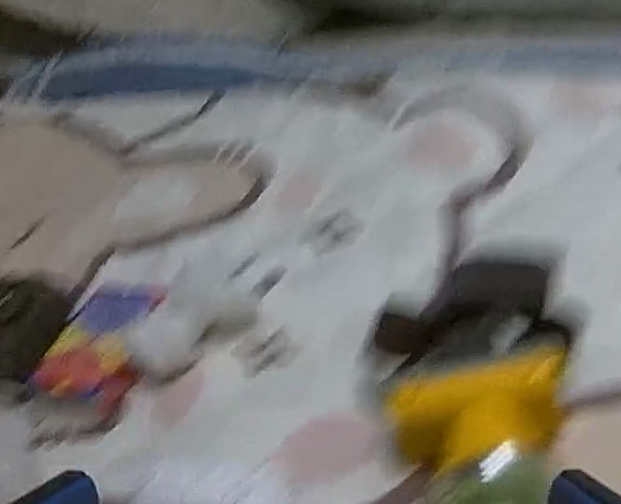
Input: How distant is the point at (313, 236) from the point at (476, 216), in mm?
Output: 106
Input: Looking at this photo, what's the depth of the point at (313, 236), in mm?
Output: 454
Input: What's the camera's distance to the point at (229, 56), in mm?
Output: 640
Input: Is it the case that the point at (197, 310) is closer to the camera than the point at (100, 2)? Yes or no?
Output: Yes.
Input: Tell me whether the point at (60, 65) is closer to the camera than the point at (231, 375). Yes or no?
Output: No.
